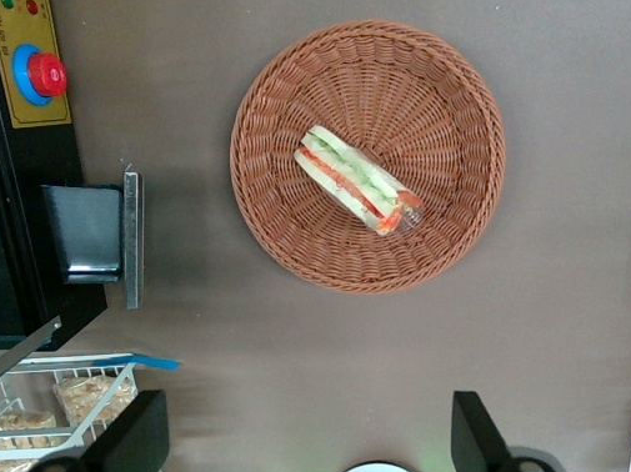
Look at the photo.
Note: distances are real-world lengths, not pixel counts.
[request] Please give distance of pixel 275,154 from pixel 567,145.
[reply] 0.34 m
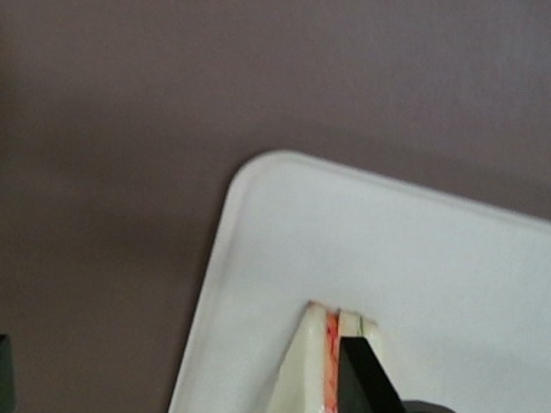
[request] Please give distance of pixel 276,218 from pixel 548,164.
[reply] 0.16 m
